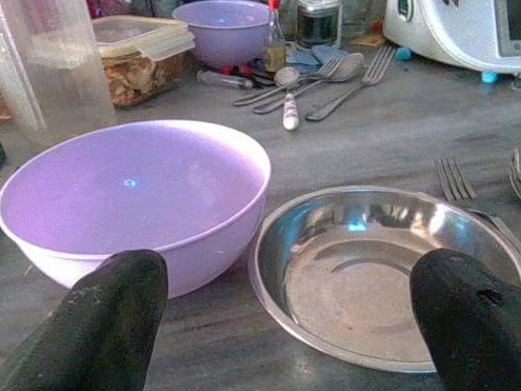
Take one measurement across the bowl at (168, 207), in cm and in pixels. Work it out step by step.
Real size ≈ 13.4 cm
Endpoints: (0, 192), (261, 216)
Size in pixels = √((261 − 0)² + (216 − 192)²) = 262 px
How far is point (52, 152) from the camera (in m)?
0.250
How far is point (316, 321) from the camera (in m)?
0.214
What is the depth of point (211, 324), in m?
0.219
